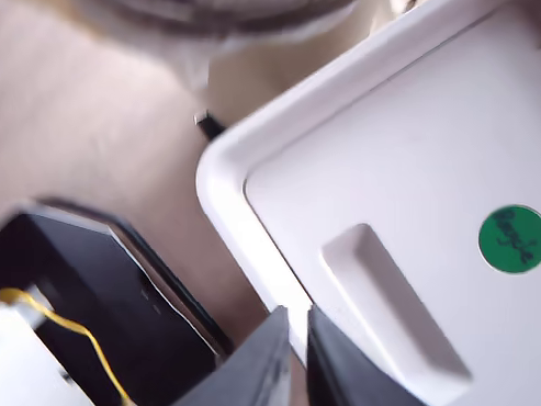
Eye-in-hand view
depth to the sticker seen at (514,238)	25.1 centimeters
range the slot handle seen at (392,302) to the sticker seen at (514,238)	7.0 centimeters
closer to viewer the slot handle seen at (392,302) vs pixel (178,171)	The slot handle seen at (392,302)
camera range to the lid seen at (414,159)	25.7 centimeters
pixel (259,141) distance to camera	24.6 centimeters
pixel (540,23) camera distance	25.4 centimeters
